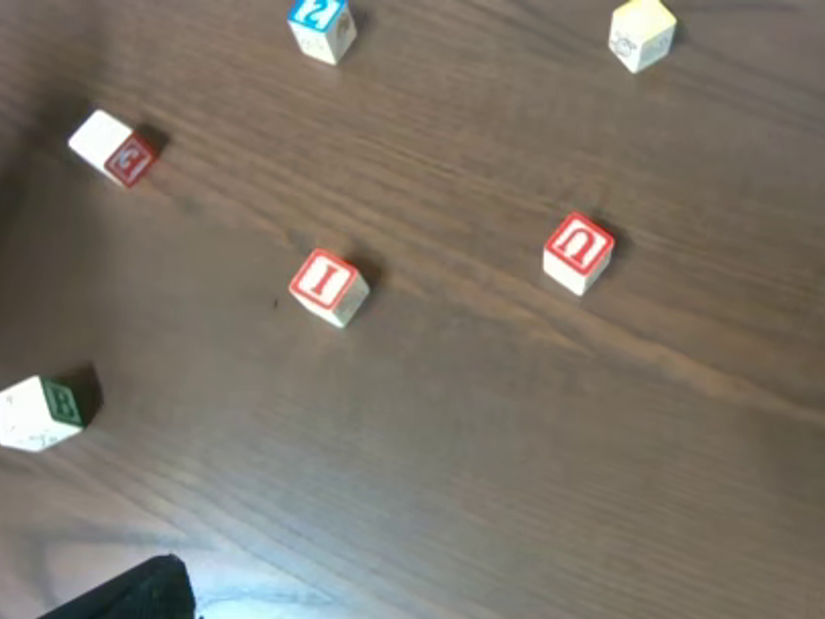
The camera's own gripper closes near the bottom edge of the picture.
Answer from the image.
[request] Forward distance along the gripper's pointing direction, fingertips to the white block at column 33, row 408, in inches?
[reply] 9.7 inches
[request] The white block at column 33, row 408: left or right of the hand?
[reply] left
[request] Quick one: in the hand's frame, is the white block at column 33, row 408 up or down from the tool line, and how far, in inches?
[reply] down: 4.1 inches
